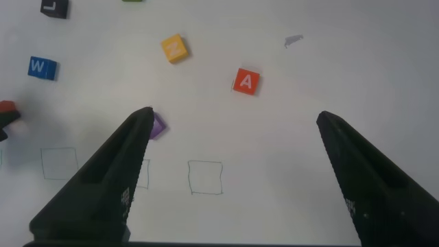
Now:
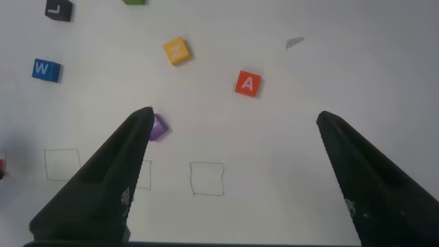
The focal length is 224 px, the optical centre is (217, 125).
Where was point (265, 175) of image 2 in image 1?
[263, 174]
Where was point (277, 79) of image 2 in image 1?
[276, 77]
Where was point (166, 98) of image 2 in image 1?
[164, 96]
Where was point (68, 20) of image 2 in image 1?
[65, 17]
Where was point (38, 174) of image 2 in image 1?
[35, 173]
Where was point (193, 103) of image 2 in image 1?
[191, 101]
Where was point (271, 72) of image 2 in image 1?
[270, 70]
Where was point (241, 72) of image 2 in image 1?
[240, 70]
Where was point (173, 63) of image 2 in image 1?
[170, 61]
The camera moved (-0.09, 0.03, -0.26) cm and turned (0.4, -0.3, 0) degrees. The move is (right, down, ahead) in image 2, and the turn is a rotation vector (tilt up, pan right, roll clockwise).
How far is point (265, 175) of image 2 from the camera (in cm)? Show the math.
Same point in image 1: (263, 174)
Lens distortion: small
With the camera's turn undone = (263, 174) rotated by (-0.4, 0.3, 0) degrees = (264, 176)
Disparity in x = 264 - 265 = -1 px, too small to triangulate
Estimated depth ≈ 32.3 cm
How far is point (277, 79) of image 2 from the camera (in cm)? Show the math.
Same point in image 1: (276, 77)
Lens distortion: small
With the camera's turn undone = (276, 77) rotated by (-0.4, 0.3, 0) degrees = (277, 79)
Disparity in x = 277 - 277 = 0 px, too small to triangulate
Estimated depth ≈ 32.1 cm
